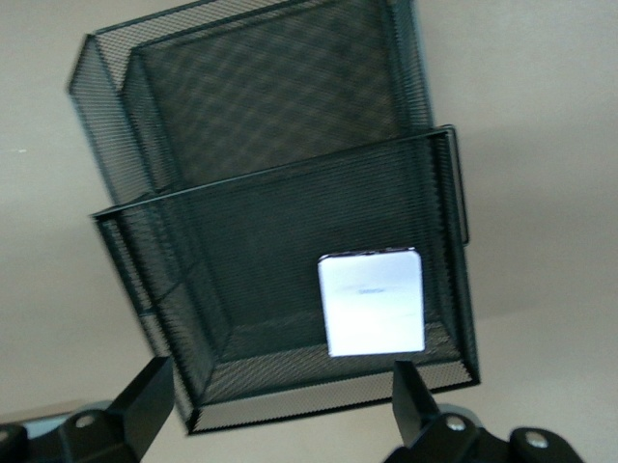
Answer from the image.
sideways alignment to the tray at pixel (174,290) ... Left 4 inches
the tray distance along gripper axis ... 7 inches
left or right from the jaws to the pale square ... Right
forward reach from fingertips to the pale square ... 5 inches
